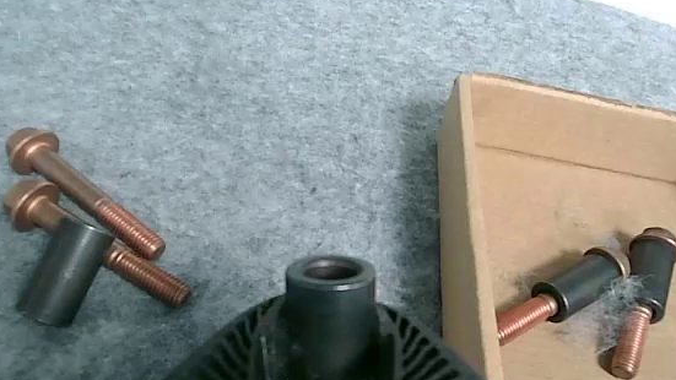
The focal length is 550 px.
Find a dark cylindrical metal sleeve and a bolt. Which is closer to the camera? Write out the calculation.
Dark cylindrical metal sleeve: at (50, 299), depth ≈ 17.6 cm
Bolt: at (32, 147), depth ≈ 21.1 cm
Depths: 17.6 < 21.1
Closer to the camera: dark cylindrical metal sleeve
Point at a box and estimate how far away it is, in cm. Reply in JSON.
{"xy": [550, 172], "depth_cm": 27.9}
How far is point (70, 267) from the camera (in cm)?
18.0
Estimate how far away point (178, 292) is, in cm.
19.3
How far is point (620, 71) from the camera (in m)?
0.36
